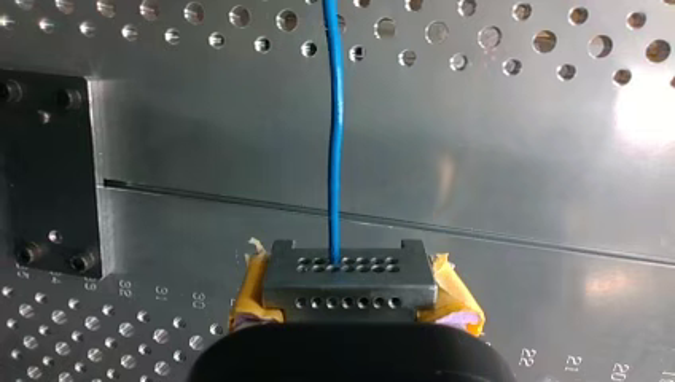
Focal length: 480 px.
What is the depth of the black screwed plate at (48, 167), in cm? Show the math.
Actual size ~ 9.7 cm
Edge pixels: (40, 74), (55, 271)
Apparent size = sqrt((55 - 40)**2 + (271 - 74)**2) = 198 px
Distance from the camera = focal length * actual size / apparent size = 480 * 9.7 / 198 = 23.5 cm
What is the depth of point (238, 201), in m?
0.224
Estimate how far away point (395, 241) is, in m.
0.215
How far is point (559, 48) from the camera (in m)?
0.180
